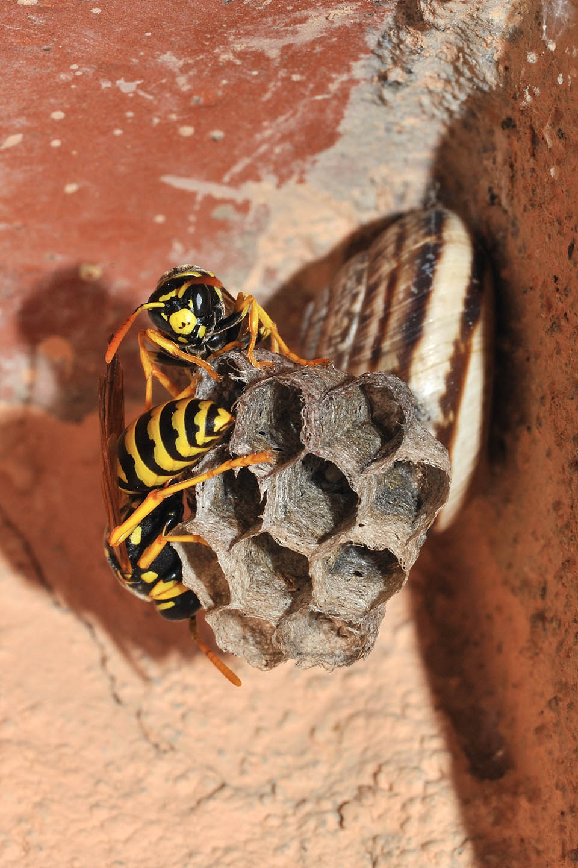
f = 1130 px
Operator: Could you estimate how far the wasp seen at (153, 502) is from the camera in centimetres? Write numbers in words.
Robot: five centimetres
